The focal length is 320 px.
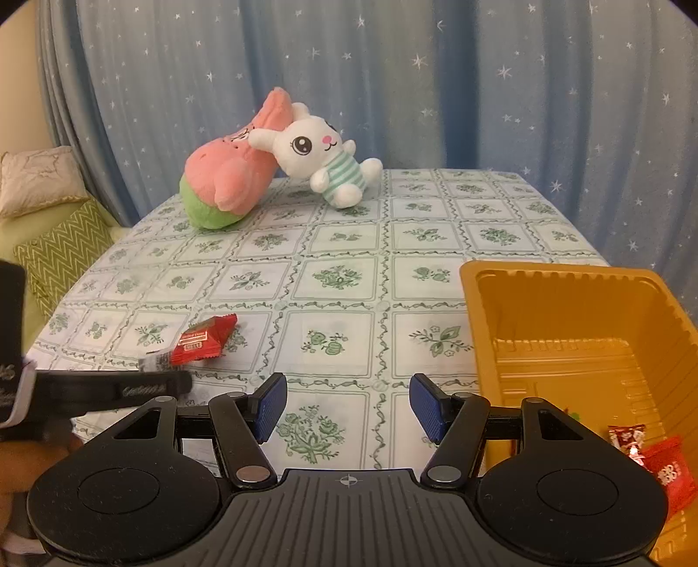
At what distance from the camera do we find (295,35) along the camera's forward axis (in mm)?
546

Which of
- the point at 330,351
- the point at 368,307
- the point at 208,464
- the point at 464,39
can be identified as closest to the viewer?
the point at 208,464

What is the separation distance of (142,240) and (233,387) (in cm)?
41.5

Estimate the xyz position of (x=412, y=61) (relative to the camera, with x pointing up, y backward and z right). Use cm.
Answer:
(44.8, -48.0, 12.2)

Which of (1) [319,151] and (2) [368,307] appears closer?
(2) [368,307]

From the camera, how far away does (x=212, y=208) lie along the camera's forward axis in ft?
1.407

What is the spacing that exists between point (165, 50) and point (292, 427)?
1.034m

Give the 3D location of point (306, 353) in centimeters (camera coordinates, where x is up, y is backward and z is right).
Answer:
(-4.4, -27.7, -3.5)

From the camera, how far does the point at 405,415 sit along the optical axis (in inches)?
8.68

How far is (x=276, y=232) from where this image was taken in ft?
1.475

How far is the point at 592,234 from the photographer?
62.6 cm

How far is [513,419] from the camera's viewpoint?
8.0cm

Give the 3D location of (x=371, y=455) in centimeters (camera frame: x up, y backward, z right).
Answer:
(-10.2, -20.1, 1.6)

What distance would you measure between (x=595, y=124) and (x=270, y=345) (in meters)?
0.755

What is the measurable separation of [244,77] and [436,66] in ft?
1.643

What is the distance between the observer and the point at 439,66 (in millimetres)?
479

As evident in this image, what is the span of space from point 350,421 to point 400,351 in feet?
0.245

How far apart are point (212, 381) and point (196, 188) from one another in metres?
0.300

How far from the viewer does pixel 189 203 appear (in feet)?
1.426

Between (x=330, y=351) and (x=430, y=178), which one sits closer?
(x=330, y=351)

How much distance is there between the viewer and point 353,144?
1.578 feet

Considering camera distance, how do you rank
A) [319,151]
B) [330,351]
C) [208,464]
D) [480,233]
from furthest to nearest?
[319,151] > [480,233] > [330,351] > [208,464]

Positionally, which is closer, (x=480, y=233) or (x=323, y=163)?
(x=480, y=233)
